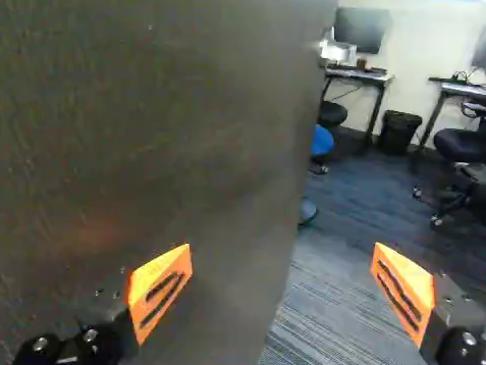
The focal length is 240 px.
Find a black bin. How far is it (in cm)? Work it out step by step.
Position in the image: (399, 125)
Edge pixels: (382, 129), (413, 137)
Span in the image = sqrt((413 - 382)^2 + (137 - 129)^2) = 32 px
Actual span: about 32.4 cm
Depth = focal length * actual span / span in the image = 240 * 32.4 / 32 = 243.0 cm
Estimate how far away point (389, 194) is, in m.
1.956
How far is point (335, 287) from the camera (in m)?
1.186
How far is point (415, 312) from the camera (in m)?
0.126
